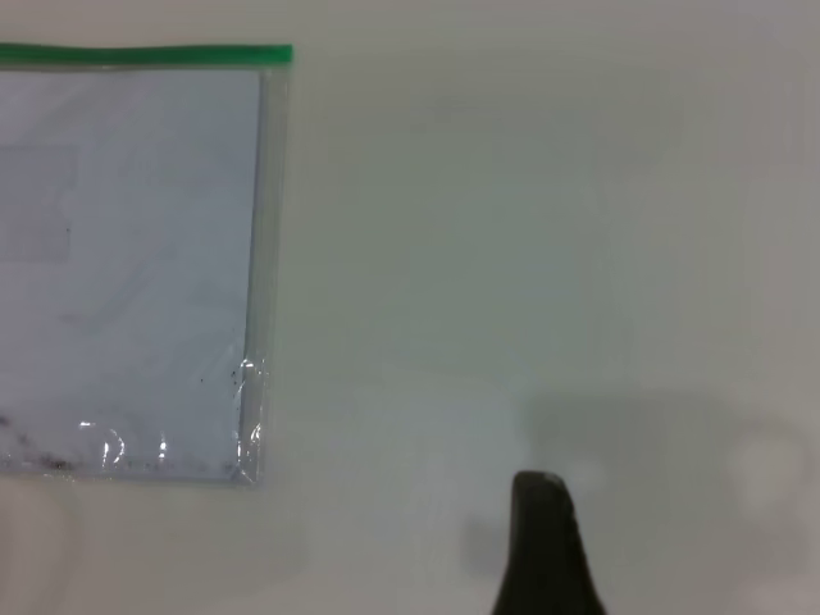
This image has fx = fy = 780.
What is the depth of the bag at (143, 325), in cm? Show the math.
Real size: about 23.8 cm
Opposite edges: (143, 479), (145, 48)
Size in pixels = sqrt((145 - 143)^2 + (479 - 48)^2) = 431 px
Depth = focal length * real size / size in pixels = 780 * 23.8 / 431 = 43.1 cm
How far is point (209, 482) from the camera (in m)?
0.398
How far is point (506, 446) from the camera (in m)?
0.391
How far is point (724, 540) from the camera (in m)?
0.377
